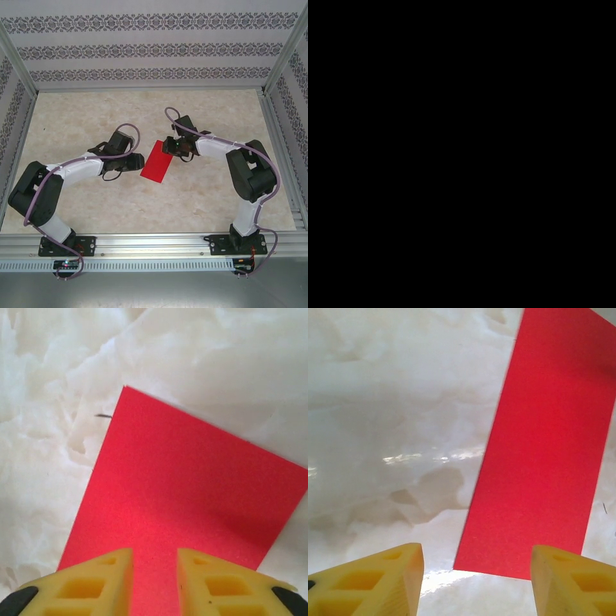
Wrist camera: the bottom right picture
1. How far is the spot at [477, 334] from me, looking through this camera? Measure in millimeters. Roughly is fine. Don't use digits.
one hundred forty-two millimetres
2. How far back from the lens is the paper at [544, 455]? Measure in millimeters. Roughly is fine. Don't use digits.
one hundred sixty-four millimetres
3. Next: the spot at [494, 354] or the spot at [392, 423], which is closer to the camera?
the spot at [392, 423]
4. Distance, the spot at [555, 411] to the spot at [392, 423]? Measure in millimeters. Roughly is fine. Don't use digits.
one hundred six millimetres
